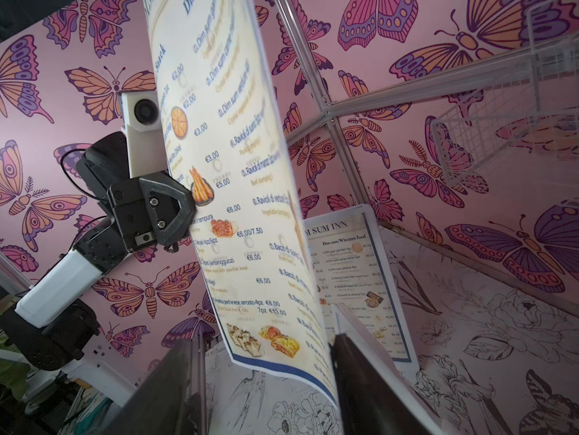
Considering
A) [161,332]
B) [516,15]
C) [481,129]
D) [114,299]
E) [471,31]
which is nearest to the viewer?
[516,15]

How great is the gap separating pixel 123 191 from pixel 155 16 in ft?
0.454

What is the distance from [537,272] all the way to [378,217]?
0.448 metres

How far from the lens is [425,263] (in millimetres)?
674

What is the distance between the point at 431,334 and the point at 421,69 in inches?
18.86

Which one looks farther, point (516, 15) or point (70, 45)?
point (70, 45)

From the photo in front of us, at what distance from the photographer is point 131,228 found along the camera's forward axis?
0.225 meters

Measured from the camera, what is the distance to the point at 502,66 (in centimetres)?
34.3

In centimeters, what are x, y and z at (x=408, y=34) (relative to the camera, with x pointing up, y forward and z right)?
(30.6, 46.2, 21.1)

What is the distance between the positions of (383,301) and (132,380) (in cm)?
55.6

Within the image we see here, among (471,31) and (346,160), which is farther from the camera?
(346,160)

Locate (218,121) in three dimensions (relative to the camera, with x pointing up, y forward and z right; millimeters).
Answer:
(48, 126, -39)

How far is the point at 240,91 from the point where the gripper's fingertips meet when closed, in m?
0.102

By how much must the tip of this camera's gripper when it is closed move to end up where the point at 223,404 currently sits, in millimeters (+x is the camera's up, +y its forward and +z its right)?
(-388, 511, -159)

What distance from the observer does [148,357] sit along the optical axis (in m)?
0.806

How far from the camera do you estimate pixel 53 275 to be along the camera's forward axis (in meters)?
0.316

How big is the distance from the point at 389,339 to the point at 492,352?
160mm

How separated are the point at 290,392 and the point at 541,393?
1.363 ft

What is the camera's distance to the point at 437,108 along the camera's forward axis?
0.498m

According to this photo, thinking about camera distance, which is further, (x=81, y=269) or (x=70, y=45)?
(x=70, y=45)

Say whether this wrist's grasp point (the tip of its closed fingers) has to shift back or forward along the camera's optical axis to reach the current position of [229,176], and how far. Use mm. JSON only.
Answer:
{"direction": "forward", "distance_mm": 42}

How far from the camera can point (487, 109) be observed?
429mm

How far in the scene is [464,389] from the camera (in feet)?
1.456

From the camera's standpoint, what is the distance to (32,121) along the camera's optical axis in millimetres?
548

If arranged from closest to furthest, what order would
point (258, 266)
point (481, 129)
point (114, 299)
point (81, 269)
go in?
point (258, 266)
point (81, 269)
point (481, 129)
point (114, 299)

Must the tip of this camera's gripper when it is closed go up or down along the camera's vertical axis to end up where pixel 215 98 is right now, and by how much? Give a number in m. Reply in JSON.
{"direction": "up", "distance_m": 0.106}

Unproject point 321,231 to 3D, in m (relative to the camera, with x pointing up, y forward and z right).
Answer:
(-0.025, 0.496, 0.059)
